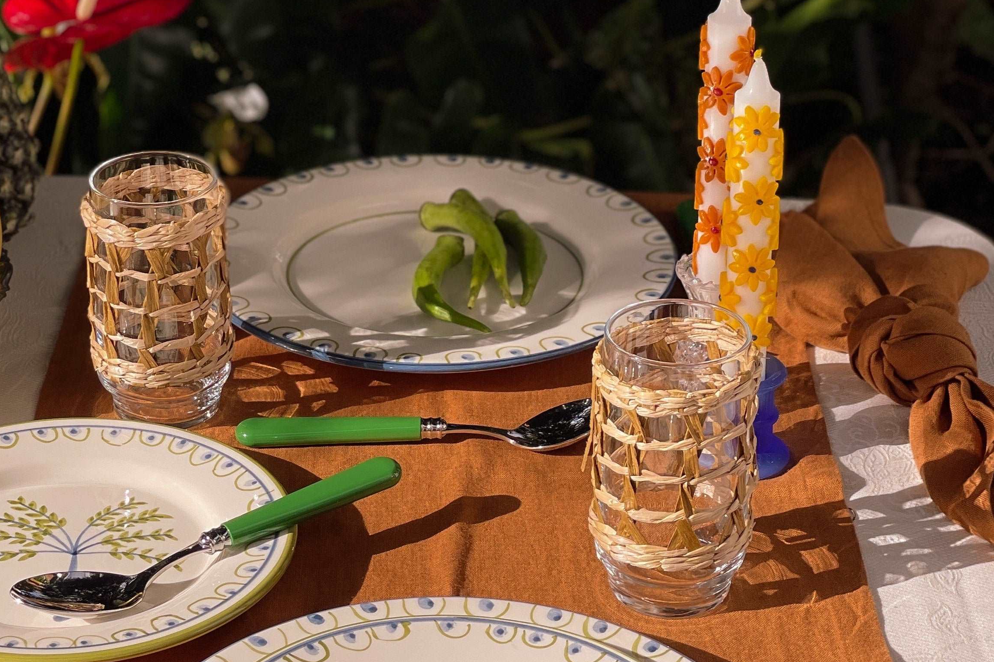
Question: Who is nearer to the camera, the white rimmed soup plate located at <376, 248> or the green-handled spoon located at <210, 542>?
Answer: The green-handled spoon.

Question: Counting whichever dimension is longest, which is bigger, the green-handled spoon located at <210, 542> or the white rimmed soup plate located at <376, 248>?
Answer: The white rimmed soup plate.

